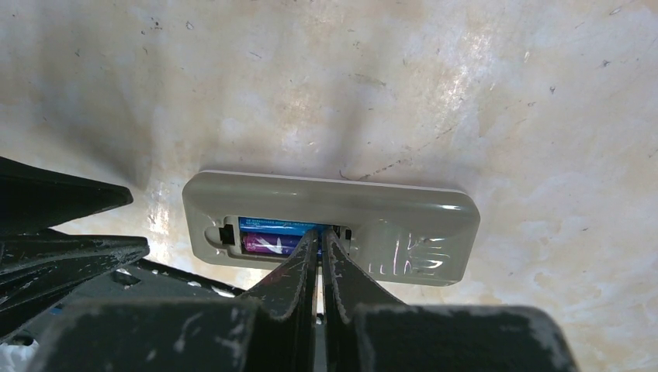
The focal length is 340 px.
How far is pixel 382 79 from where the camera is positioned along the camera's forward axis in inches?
5.22

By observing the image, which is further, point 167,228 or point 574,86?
point 167,228

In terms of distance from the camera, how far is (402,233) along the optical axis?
0.145 m

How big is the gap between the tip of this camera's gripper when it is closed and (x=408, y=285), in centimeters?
6.7

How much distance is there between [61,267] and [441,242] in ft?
0.501

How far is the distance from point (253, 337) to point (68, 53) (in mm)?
166

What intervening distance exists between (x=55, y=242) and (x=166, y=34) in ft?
0.291

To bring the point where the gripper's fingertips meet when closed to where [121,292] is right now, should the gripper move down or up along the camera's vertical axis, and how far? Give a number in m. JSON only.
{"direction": "down", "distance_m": 0.045}

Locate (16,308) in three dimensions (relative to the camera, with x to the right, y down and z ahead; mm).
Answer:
(-120, 46, 128)

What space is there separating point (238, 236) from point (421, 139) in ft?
0.299

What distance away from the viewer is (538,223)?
156 millimetres

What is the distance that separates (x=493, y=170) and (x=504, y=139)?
14mm

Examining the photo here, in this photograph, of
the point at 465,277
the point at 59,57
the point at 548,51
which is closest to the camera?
the point at 548,51

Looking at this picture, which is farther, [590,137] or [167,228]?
[167,228]

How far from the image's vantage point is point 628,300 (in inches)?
6.81

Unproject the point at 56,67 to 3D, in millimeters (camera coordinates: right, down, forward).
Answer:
(-118, -52, 144)

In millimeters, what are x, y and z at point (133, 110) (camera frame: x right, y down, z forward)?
(-88, -35, 150)

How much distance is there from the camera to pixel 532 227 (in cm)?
15.8

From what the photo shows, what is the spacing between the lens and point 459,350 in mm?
31

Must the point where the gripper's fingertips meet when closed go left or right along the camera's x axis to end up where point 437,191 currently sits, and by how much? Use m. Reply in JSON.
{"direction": "right", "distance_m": 0.051}

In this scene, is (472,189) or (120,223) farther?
(120,223)

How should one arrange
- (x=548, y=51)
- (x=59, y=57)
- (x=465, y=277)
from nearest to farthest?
1. (x=548, y=51)
2. (x=59, y=57)
3. (x=465, y=277)

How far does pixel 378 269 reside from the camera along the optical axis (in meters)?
0.155

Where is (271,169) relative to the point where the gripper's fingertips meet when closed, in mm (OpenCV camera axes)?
(-23, -29, 8)

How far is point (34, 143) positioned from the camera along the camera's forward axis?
164 mm

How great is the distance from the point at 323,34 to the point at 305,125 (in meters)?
0.037

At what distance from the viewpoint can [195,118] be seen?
0.488 feet
